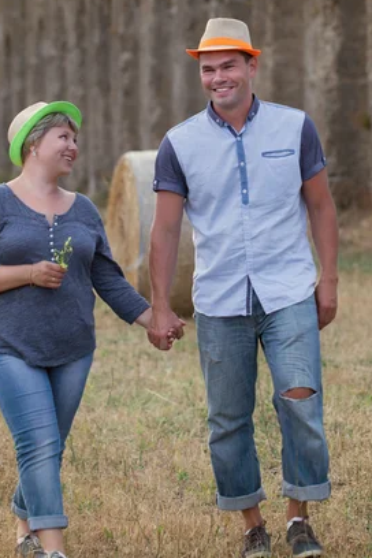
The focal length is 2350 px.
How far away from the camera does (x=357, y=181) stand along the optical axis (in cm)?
3346

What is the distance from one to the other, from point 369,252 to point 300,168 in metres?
19.5

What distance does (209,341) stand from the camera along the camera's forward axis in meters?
8.49

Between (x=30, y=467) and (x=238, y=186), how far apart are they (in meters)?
1.24

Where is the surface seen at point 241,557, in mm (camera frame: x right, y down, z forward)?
(201, 1008, 8504)

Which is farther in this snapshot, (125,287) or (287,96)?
(287,96)

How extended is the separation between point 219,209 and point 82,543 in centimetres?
145

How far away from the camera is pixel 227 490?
8635 mm

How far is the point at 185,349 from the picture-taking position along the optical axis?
17.3m

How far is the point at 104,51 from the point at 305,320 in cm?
4802

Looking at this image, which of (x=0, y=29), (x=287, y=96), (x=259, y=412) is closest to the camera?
(x=259, y=412)

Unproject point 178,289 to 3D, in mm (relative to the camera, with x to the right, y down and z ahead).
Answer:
(-61, 83, 18967)

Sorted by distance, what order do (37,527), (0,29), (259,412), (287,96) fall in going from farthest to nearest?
(0,29)
(287,96)
(259,412)
(37,527)

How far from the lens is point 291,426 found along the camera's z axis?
8.35 m

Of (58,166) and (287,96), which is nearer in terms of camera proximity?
(58,166)

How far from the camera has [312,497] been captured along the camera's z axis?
837 cm

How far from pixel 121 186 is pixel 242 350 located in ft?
42.4

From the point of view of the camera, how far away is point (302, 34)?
118 feet

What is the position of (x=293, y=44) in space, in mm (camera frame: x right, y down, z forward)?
(1641, -3585, 35936)

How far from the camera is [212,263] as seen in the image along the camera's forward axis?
843 cm

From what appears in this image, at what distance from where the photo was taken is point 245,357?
27.7ft

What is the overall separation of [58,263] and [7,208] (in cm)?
27

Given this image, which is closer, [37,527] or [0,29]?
[37,527]
